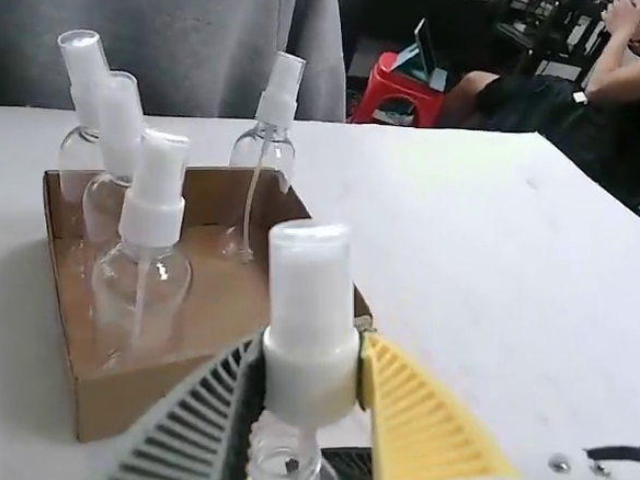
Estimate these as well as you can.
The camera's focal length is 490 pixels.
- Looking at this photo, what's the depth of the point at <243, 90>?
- The estimated depth of the point at <243, 90> from the camera is 56.3 centimetres.
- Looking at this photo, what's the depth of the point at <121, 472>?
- The estimated depth of the point at <121, 472> from the camera is 7.9 centimetres.
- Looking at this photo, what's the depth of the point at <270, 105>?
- The estimated depth of the point at <270, 105> from the camera is 30.1 centimetres.
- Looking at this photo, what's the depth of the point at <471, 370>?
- The estimated depth of the point at <471, 370> from the camera is 34.8 centimetres.
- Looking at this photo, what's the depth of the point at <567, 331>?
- The estimated depth of the point at <567, 331> from the camera is 41.1 centimetres.
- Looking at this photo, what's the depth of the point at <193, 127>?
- The estimated depth of the point at <193, 127> from the camera is 49.9 centimetres.
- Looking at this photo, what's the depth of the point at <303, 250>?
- The depth of the point at <303, 250> is 10.6 centimetres.
